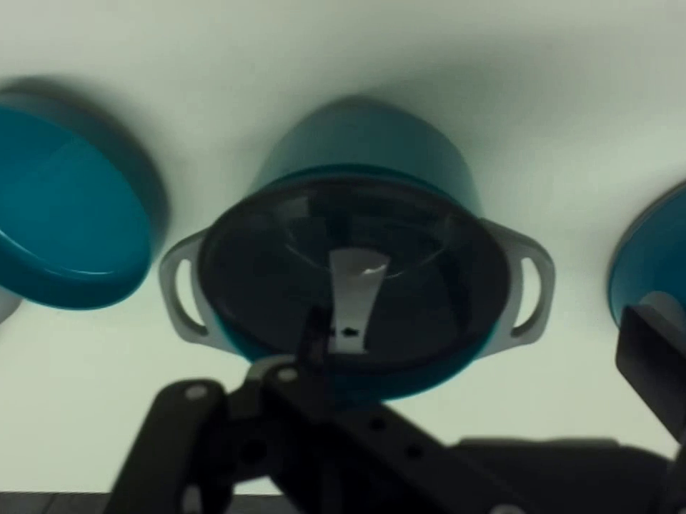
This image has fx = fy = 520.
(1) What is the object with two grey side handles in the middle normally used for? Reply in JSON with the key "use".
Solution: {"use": "cooking food"}
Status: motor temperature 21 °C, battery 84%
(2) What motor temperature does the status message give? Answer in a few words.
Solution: 21 °C
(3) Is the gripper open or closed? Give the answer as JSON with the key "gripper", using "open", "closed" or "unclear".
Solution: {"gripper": "unclear"}
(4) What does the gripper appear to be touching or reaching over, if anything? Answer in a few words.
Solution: The lid of the middle pot
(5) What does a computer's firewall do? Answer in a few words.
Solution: Blocks unwanted network traffic
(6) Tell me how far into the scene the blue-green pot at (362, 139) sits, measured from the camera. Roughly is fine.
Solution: The blue-green pot at (362, 139) sits about 0.19 meters away.
